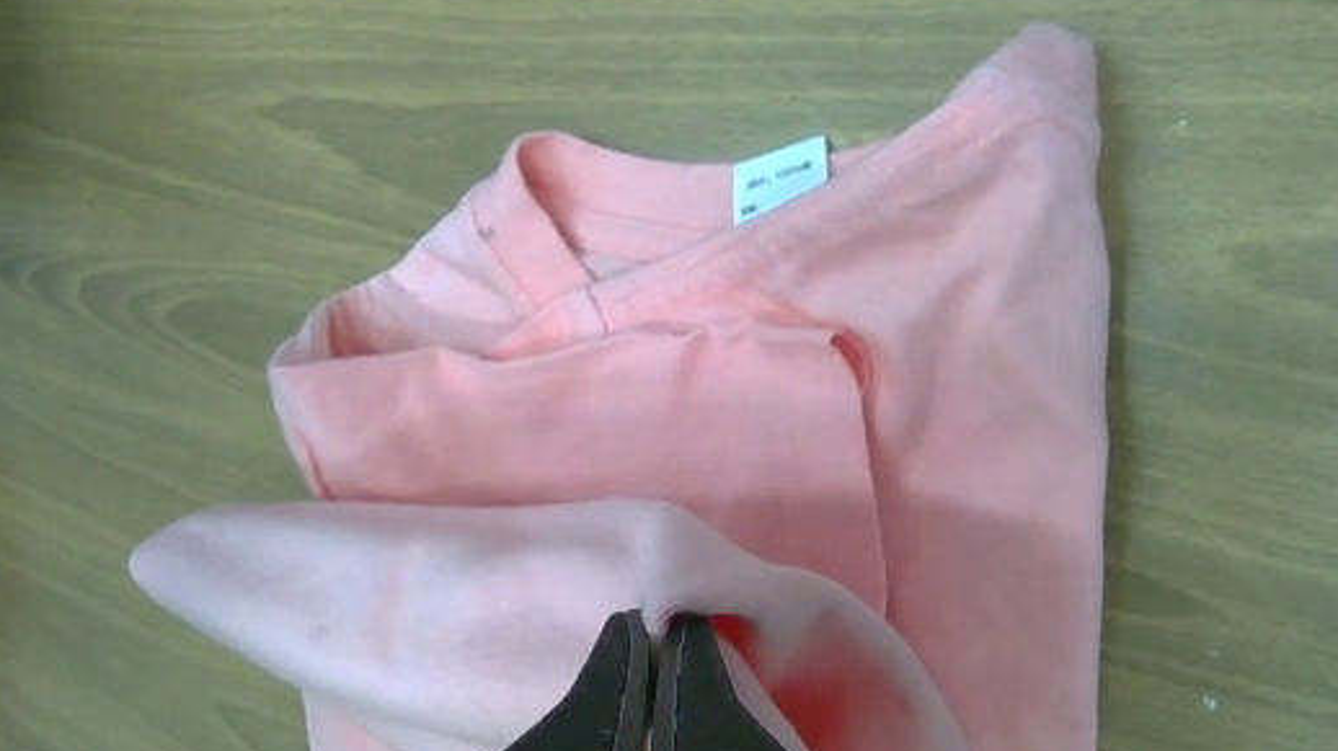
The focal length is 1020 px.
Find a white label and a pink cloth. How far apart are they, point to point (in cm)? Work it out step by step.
White label: pixel (786, 174), depth ≈ 24.3 cm
Pink cloth: pixel (856, 375), depth ≈ 23.3 cm
Difference in the image plane ≈ 5.2 cm
Depth difference = 24.3 - 23.3 = 1.0 cm
Distance = √(difference in the image plane² + depth difference²) = √(5.2² + 1.0²) = 5.3 cm
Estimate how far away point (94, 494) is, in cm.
41.4
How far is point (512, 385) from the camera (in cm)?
27.2
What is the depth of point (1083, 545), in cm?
21.3
